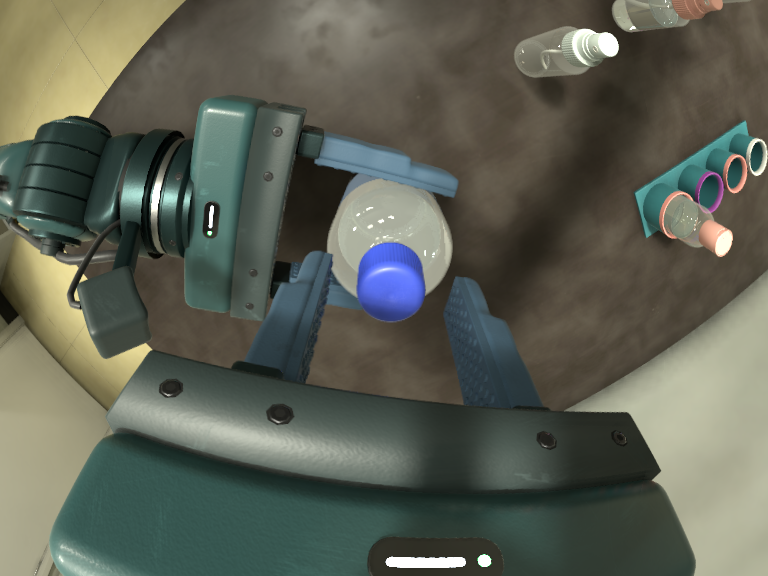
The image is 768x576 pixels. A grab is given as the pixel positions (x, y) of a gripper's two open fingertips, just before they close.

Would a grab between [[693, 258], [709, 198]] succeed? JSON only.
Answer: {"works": true}

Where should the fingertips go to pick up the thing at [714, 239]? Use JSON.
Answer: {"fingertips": [[690, 251], [710, 206]]}

